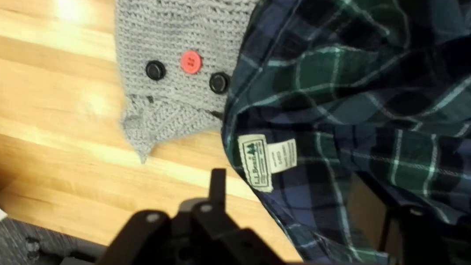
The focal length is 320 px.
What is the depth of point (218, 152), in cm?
34.5
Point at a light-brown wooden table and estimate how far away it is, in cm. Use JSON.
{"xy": [61, 150], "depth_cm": 39.3}
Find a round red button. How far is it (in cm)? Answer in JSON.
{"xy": [191, 61], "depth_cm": 27.6}
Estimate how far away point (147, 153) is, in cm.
34.7
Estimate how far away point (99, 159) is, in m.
0.389
